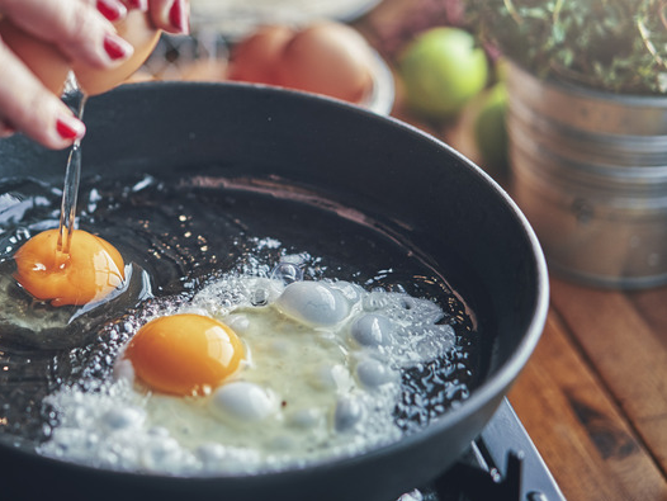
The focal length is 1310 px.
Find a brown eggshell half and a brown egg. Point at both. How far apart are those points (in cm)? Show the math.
Brown eggshell half: pixel (127, 67), depth ~ 41.1 cm
Brown egg: pixel (327, 61), depth ~ 64.2 cm
Difference across the image ~ 9.9 cm
Depth difference = 64.2 - 41.1 = 23.1 cm
Total distance = sqrt(difference across the image**2 + depth difference**2) = sqrt(9.9**2 + 23.1**2) = 25.1 cm
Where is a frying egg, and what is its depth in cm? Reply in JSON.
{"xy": [256, 390], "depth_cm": 42.2}
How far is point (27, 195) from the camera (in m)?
0.520
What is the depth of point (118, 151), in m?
0.528
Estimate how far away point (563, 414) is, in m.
0.530
